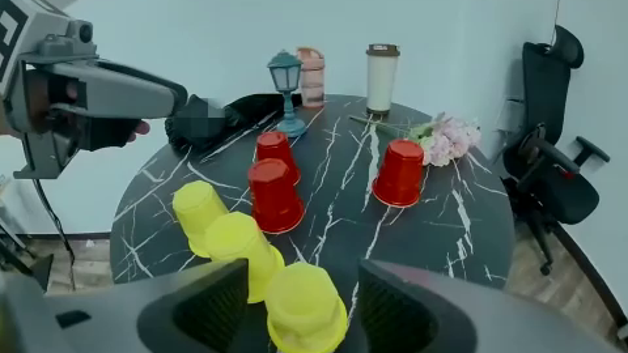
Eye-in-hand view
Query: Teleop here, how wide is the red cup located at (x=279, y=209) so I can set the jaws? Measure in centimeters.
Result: approximately 5.4 centimeters
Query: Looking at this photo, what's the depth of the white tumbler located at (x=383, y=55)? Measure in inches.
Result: approximately 17.0 inches
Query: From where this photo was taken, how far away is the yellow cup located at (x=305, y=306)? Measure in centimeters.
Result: approximately 11.2 centimeters
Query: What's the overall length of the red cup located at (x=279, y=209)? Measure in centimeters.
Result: approximately 9.5 centimeters
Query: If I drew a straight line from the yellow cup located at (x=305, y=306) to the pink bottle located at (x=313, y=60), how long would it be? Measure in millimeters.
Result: approximately 581 millimeters
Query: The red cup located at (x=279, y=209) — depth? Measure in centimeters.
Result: approximately 23.6 centimeters
